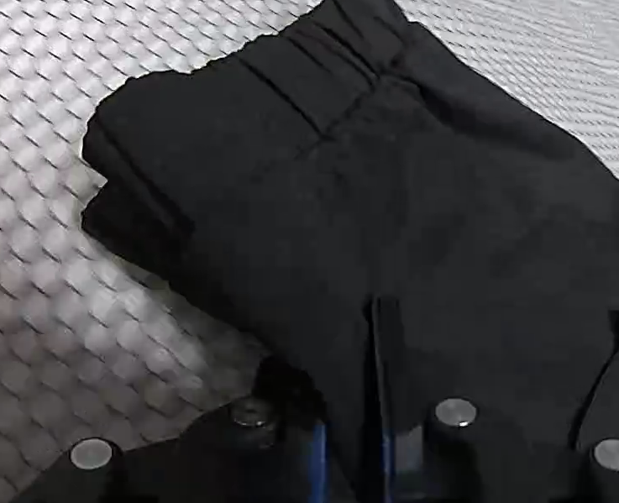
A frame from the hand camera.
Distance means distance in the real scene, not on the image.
straight-line distance the spot at (487, 420) to the spot at (201, 482)	5 centimetres
depth offset the spot at (582, 119) relative to the spot at (407, 415)	21 centimetres
viewer distance to the spot at (487, 420)	8 centimetres
the spot at (130, 500) camera range	7 centimetres
the spot at (396, 502) z-depth	7 centimetres
